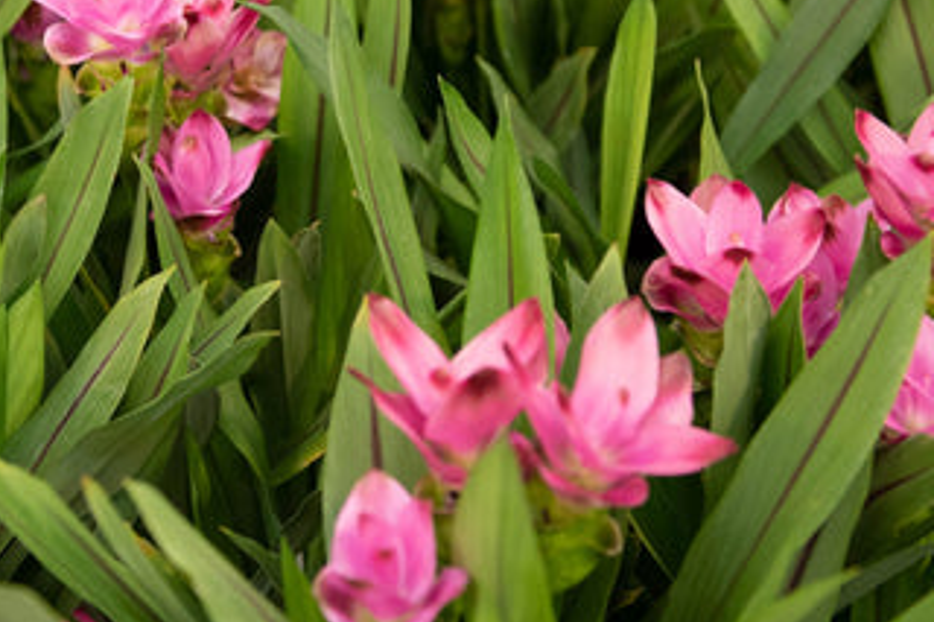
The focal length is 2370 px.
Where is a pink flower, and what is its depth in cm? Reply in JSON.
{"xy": [620, 416], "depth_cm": 75.0}
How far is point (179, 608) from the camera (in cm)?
79.6
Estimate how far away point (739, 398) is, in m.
0.850
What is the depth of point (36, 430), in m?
0.916
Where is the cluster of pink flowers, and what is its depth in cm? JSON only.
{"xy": [494, 407], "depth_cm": 74.5}
